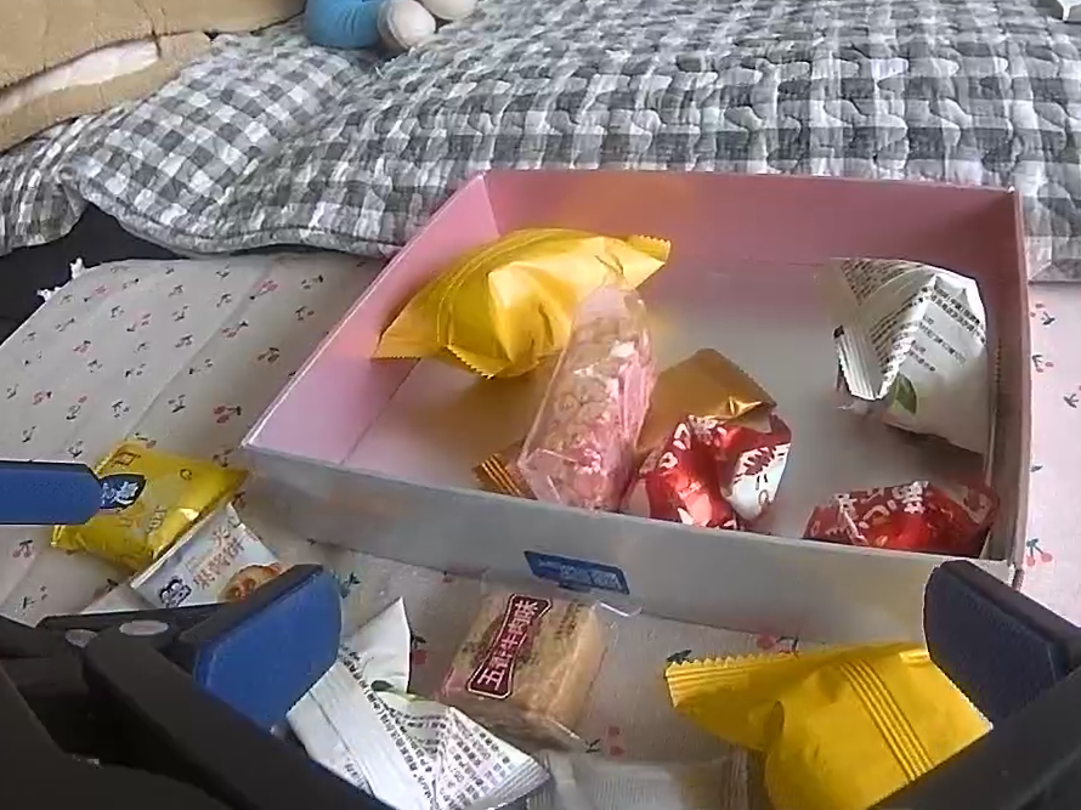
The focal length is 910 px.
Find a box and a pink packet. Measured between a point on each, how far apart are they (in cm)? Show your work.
Box: at (743, 233), depth ≈ 40.2 cm
Pink packet: at (581, 447), depth ≈ 26.6 cm
Gap in the image plane ≈ 10.5 cm
Depth gap = 40.2 − 26.6 = 13.6 cm
Distance = √(gap in the image plane² + depth gap²) = √(10.5² + 13.6²) = 17.2 cm
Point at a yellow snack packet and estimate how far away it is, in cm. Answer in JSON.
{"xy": [844, 726], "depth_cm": 18.6}
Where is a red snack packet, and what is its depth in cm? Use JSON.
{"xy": [918, 519], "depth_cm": 24.6}
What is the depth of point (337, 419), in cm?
34.1
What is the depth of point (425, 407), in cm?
36.6
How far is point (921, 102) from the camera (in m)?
0.400
